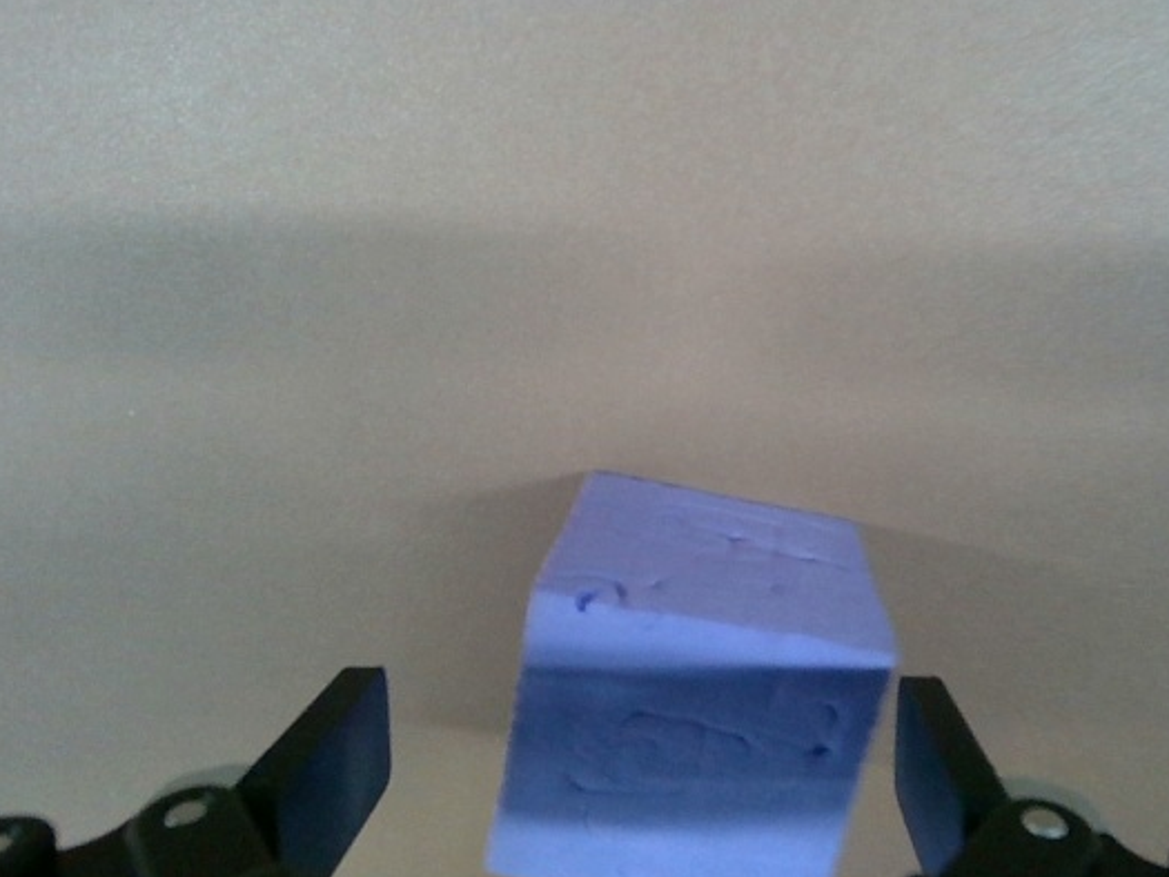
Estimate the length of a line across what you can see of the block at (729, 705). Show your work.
Actual span: about 5.8 cm
Edges: (524, 668), (872, 732)
Span in pixels = sqrt((872 - 524)^2 + (732 - 668)^2) = 354 px
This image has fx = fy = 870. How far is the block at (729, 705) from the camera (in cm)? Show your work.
Distance = focal length * actual span / span in pixels = 870 * 5.8 / 354 = 14.3 cm
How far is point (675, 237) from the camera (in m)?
0.185
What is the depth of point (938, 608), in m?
0.201
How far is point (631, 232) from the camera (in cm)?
18.5
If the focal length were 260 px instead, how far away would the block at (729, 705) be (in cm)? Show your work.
Distance = focal length * actual span / span in pixels = 260 * 5.8 / 354 = 4.3 cm
